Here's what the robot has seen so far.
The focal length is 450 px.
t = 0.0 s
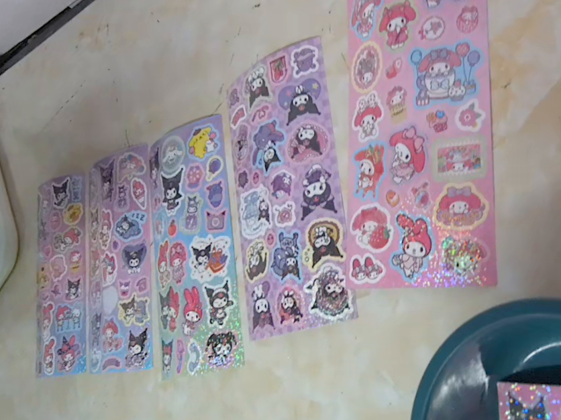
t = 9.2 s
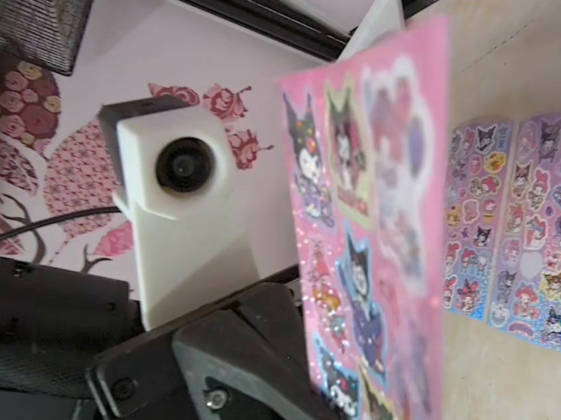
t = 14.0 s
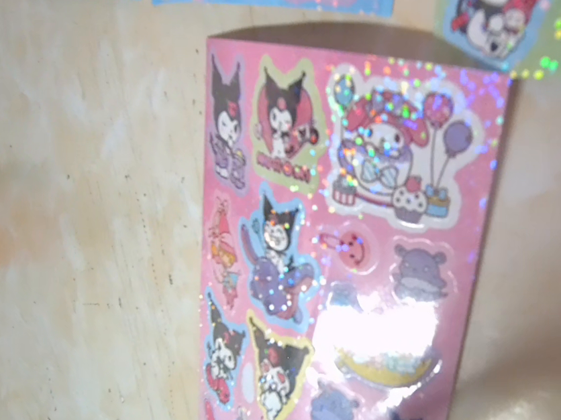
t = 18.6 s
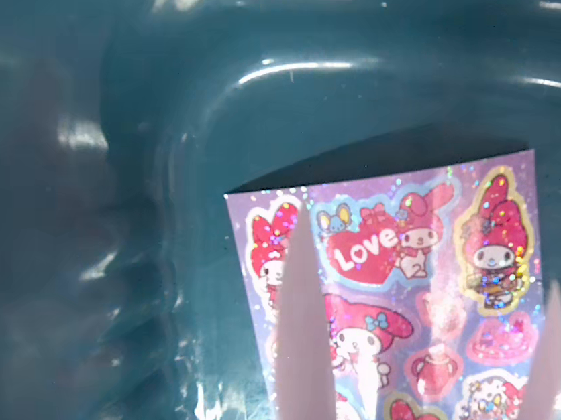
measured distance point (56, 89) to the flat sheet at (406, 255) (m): 0.08
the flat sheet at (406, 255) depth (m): 0.11
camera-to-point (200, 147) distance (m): 0.13
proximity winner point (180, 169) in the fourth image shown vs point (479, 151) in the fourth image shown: point (479, 151) in the fourth image shown
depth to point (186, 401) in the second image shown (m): 0.19
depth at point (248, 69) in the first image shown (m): 0.34
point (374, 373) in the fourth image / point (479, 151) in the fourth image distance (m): 0.06
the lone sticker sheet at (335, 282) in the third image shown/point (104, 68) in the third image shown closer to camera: lone sticker sheet at (335, 282) in the third image shown
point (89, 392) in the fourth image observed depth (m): 0.12
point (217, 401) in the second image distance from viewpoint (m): 0.17
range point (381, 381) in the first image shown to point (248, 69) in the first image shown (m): 0.22
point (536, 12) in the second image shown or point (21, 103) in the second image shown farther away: point (21, 103) in the second image shown
